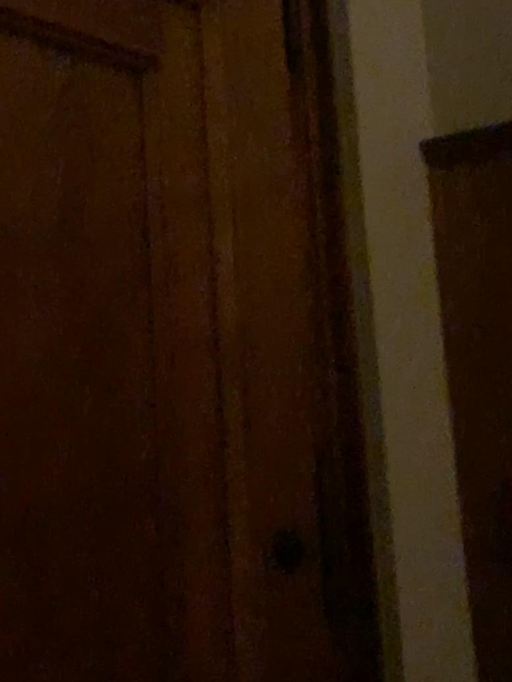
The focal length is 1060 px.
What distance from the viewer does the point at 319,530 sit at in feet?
6.47

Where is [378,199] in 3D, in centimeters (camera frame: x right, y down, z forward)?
(25, -28, 210)

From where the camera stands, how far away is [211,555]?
1724mm

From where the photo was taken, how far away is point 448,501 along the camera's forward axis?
2233 millimetres

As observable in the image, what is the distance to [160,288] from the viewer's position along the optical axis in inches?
66.2

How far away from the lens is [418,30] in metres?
2.31

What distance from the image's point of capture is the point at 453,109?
2.30 meters

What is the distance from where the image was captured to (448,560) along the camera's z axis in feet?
7.27

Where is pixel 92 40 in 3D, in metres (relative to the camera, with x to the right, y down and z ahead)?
(-0.25, -0.46, 1.59)

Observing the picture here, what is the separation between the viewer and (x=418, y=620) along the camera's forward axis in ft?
6.96

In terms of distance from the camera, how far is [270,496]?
1.84m

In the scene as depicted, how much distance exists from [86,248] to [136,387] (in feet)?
0.74

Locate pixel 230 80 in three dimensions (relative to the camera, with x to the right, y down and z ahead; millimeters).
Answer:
(-46, -463, 1851)

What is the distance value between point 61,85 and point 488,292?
1072 mm

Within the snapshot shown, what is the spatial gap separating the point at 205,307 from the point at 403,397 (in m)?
0.55

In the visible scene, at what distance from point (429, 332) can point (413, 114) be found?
0.47 meters
